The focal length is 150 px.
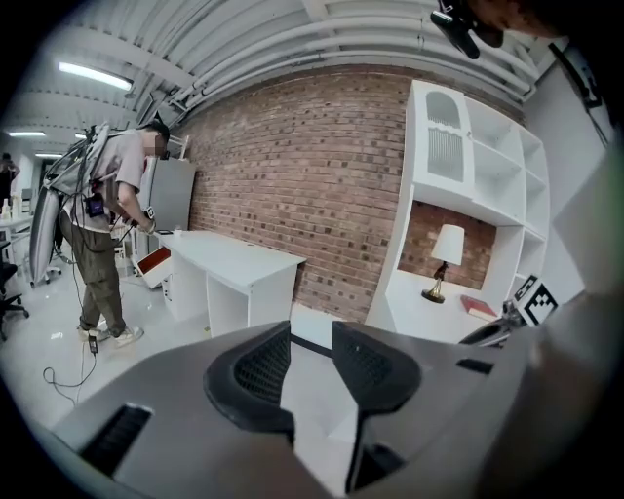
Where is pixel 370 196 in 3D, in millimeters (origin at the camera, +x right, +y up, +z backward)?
(390, 344, -888)

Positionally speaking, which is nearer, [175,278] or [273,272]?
[273,272]

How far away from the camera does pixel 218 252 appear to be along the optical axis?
831 mm

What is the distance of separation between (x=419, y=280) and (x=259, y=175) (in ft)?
4.69

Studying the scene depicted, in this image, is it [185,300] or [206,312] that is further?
[206,312]

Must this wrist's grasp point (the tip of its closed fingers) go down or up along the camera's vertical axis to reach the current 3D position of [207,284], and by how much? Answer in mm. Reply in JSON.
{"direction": "down", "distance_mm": 140}

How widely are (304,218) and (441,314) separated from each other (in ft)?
3.20

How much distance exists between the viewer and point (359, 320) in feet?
3.28

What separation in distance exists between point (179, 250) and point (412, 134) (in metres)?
1.41

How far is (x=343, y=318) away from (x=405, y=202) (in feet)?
2.89

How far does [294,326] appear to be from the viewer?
114.0cm

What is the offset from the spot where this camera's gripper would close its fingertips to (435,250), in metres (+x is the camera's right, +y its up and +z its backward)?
(0.613, 0.045, -0.492)

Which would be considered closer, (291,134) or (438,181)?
(438,181)

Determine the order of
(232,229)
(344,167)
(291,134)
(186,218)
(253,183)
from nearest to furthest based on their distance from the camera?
(344,167) < (291,134) < (253,183) < (232,229) < (186,218)

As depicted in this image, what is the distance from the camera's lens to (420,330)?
36.5 centimetres

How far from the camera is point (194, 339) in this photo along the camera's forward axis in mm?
889

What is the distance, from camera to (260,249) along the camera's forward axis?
1128 mm

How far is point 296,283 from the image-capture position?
3.753ft

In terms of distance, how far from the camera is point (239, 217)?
1.29 metres

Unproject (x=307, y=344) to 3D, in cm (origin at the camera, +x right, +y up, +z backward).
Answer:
(-1.9, -79.4, -110.2)

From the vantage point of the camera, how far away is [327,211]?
3.274ft

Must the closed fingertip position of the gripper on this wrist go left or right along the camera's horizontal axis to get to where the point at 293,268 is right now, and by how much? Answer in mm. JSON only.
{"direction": "left", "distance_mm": 114}

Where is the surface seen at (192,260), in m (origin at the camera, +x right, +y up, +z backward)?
(-0.605, -0.059, -0.644)

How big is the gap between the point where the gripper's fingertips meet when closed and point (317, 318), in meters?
1.10

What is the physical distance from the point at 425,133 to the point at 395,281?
805 mm

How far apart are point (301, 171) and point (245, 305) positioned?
111.2 centimetres

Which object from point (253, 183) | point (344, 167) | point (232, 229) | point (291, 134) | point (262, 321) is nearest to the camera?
point (262, 321)
